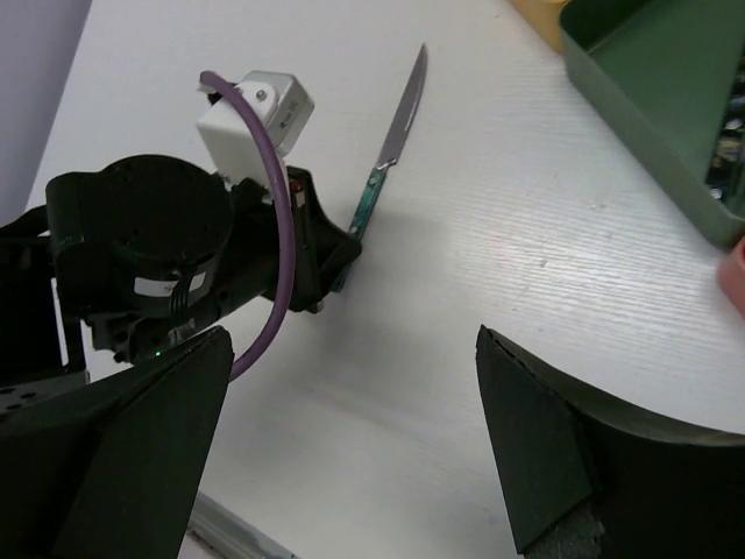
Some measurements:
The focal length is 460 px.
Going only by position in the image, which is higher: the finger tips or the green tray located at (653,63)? the green tray located at (653,63)
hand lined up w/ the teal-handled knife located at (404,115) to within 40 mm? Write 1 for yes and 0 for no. 0
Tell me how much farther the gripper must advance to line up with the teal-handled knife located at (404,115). approx. 292 mm
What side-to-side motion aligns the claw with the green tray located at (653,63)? 203 mm to the right
